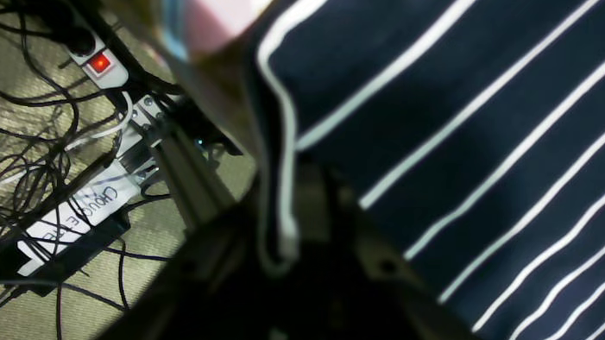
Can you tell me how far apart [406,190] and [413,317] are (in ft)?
0.29

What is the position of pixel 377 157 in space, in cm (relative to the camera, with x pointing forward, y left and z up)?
(14.6, -2.3, 0.3)

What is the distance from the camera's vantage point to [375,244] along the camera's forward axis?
0.09 m

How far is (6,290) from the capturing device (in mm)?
889

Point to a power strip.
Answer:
[100, 66]

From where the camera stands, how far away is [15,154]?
2.781 ft

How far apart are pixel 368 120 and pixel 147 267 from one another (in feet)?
3.23

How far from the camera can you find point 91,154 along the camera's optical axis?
893 millimetres

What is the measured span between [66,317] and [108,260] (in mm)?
161

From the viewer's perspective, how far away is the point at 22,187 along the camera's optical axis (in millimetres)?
857

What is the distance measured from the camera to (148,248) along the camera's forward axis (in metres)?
1.02

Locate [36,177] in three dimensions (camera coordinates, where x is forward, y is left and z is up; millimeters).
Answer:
(862, 489, -15)

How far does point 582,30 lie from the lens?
162 millimetres

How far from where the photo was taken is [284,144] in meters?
0.10

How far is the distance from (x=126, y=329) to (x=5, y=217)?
3.089ft
